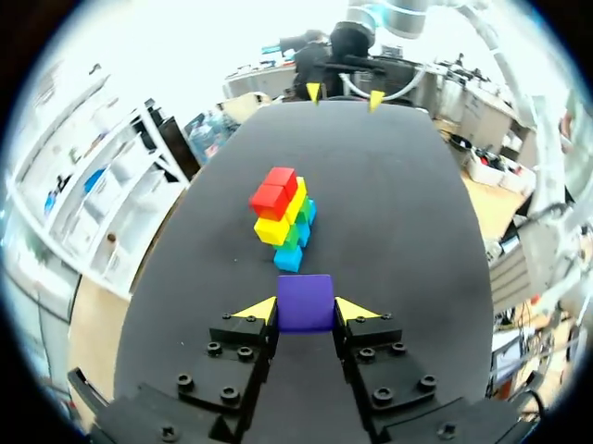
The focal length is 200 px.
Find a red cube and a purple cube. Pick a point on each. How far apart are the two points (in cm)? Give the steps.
Red cube: at (269, 203), depth ~ 20.6 cm
Purple cube: at (306, 302), depth ~ 9.8 cm
Difference in the image plane ~ 7.7 cm
Depth difference = 20.6 - 9.8 = 10.8 cm
Total distance = sqrt(difference in the image plane**2 + depth difference**2) = sqrt(7.7**2 + 10.8**2) = 13.3 cm
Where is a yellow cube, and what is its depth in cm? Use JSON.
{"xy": [272, 231], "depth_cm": 22.0}
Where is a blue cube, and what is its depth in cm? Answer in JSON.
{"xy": [287, 259], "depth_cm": 26.3}
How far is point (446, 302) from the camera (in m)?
0.21
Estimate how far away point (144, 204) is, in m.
1.24
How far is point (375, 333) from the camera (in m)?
0.06
